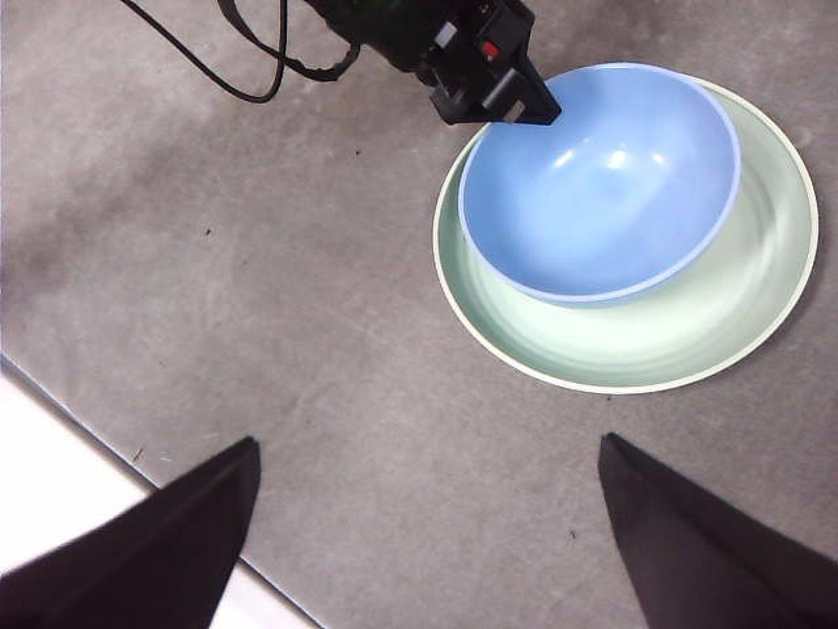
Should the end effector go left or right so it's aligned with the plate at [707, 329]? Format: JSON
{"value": "right"}
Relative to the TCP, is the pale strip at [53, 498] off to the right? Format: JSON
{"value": false}
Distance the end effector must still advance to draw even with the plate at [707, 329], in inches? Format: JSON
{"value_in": 7.2}
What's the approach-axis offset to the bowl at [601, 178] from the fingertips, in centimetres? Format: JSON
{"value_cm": 25.2}
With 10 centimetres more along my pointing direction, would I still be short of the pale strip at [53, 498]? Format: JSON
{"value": true}
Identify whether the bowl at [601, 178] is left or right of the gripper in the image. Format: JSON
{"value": "right"}
